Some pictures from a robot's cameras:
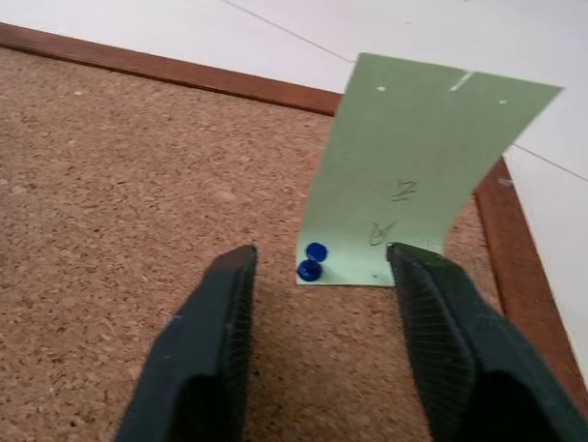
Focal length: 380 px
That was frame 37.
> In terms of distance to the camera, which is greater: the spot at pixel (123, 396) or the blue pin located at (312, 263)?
the blue pin located at (312, 263)
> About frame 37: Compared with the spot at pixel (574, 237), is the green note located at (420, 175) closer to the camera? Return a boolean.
true
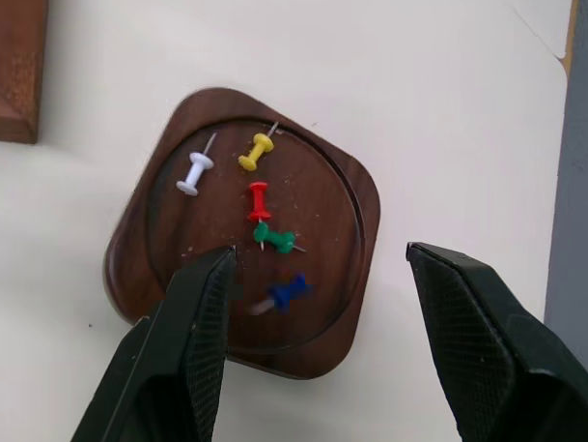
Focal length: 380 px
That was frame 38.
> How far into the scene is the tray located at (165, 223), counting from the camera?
5.0 inches
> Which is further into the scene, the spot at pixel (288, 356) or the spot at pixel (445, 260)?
the spot at pixel (288, 356)
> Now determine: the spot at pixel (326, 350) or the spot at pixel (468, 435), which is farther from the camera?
the spot at pixel (326, 350)
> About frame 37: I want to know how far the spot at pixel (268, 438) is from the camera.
3.3 inches
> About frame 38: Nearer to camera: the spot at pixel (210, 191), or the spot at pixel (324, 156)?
the spot at pixel (210, 191)
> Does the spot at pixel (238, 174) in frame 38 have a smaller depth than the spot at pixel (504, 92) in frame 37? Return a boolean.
false
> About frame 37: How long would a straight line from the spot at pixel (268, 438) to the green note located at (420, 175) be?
3.0 inches
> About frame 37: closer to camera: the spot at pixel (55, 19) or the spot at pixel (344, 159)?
the spot at pixel (344, 159)
